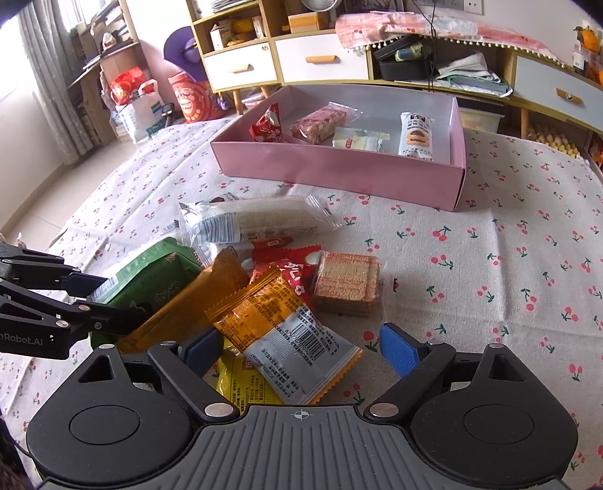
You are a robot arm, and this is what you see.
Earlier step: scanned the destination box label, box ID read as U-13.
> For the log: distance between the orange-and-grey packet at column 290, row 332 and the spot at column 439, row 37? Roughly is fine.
103 centimeters
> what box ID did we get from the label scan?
The box ID from the scan was U-13.
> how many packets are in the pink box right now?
There are four packets in the pink box.
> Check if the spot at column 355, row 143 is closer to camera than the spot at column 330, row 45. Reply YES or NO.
YES
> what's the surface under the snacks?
They're on a table covered with a white cloth with a small red floral print.
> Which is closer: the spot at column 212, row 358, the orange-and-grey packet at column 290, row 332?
the spot at column 212, row 358
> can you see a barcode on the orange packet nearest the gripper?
Yes, a barcode is visible.
